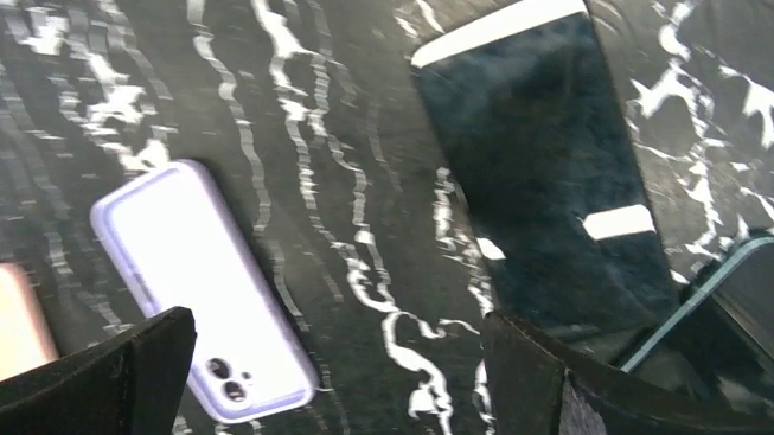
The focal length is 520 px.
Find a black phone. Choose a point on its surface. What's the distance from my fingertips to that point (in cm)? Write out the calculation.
Where the fingertips would meet: at (335, 321), depth ≈ 14.9 cm
Black phone: at (513, 71), depth ≈ 20.8 cm
Ahead = object depth - fingertip depth = 20.8 - 14.9 = 5.9 cm
Right of the fingertips ≈ 6.9 cm
Down from the fingertips ≈ -9.4 cm
Straight-line distance = √(ahead² + right² + down²) = √(5.9² + 6.9² + (-9.4)²) = 13.1 cm
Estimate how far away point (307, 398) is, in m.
0.293
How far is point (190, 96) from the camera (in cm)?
25.6
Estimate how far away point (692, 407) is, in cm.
7.8
